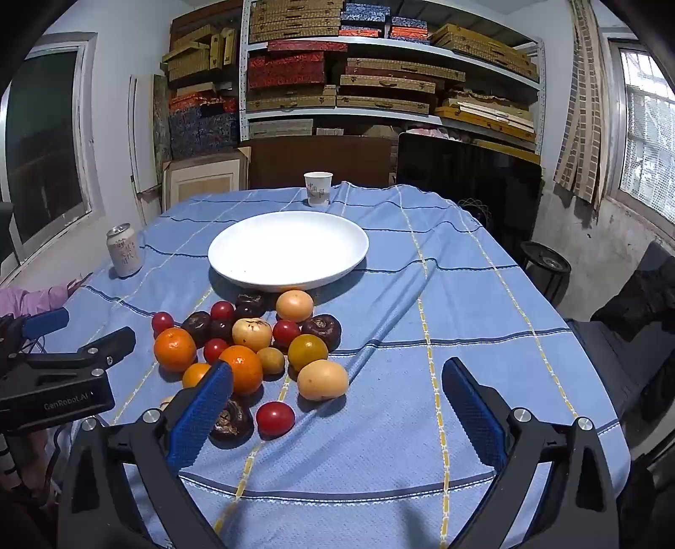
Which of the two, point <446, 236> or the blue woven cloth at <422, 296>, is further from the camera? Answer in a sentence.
Of point <446, 236> and the blue woven cloth at <422, 296>, the one with the larger depth is point <446, 236>.
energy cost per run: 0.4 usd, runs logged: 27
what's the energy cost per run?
0.4 usd
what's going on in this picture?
an open robot gripper is over a table with a blue cloth, where a pile of fruit and vegetables sits in front of an empty white plate, with shelves of boxes behind.
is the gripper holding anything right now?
no, it doesn't seem to be holding anything
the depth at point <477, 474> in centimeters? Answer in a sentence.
Point <477, 474> sits 14 centimeters from the camera.
